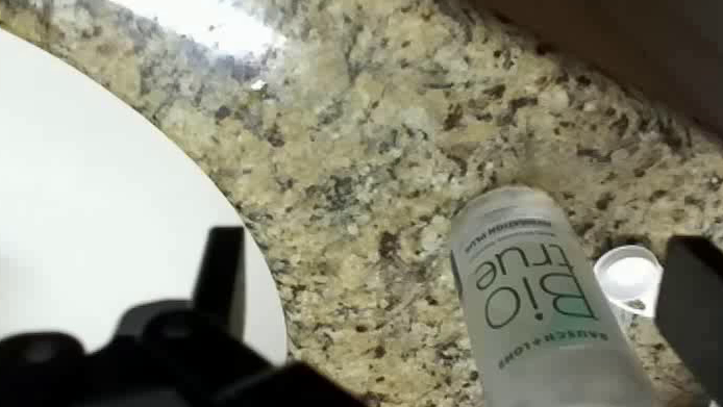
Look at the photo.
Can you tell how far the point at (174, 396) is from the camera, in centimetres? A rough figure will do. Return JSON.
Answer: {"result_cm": 11}
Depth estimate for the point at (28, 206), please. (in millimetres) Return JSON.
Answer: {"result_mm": 368}
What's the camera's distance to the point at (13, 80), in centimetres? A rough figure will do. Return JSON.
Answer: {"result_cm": 33}
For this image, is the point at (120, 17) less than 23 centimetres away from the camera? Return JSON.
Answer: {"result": false}
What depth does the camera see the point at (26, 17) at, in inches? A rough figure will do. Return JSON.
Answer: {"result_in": 12}
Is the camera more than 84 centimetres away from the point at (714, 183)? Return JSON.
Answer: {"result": false}
